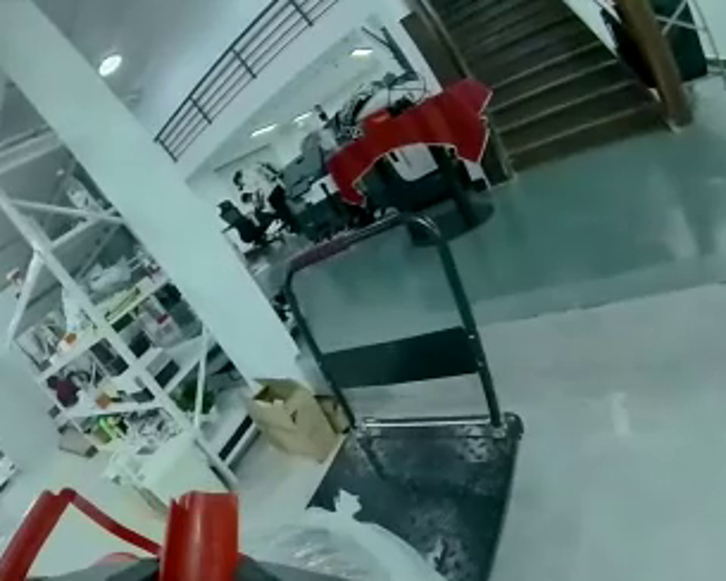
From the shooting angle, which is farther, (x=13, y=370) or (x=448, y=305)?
(x=13, y=370)

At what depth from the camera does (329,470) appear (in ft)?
3.84

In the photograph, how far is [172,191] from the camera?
1.48m

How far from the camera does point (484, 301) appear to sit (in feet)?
5.10

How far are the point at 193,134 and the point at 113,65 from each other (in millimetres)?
2258

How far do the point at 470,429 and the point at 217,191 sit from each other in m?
8.88

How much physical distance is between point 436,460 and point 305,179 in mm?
3064

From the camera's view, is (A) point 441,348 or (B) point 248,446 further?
(B) point 248,446

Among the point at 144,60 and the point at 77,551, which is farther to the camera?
the point at 144,60

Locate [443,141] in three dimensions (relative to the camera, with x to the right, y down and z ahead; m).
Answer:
(0.419, -0.722, 1.900)

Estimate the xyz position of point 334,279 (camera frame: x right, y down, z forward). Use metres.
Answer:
(-0.208, -0.083, 2.826)

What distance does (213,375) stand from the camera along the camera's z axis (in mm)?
2061

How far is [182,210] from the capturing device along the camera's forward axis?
1497 millimetres

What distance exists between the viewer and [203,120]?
23.693 ft

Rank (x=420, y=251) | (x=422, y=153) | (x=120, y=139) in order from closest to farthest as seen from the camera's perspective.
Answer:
(x=120, y=139), (x=420, y=251), (x=422, y=153)

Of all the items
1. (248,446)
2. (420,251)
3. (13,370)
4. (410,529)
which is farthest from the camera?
(13,370)

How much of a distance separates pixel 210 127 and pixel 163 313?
18.797 ft

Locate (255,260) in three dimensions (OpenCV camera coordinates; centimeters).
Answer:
(-179.4, -56.2, 620.5)

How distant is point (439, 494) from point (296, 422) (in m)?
0.67

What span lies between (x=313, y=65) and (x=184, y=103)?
2.77 metres

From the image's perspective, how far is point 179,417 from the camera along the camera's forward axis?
1.38m

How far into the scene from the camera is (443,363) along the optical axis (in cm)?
101.1

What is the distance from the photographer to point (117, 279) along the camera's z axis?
144.4 centimetres
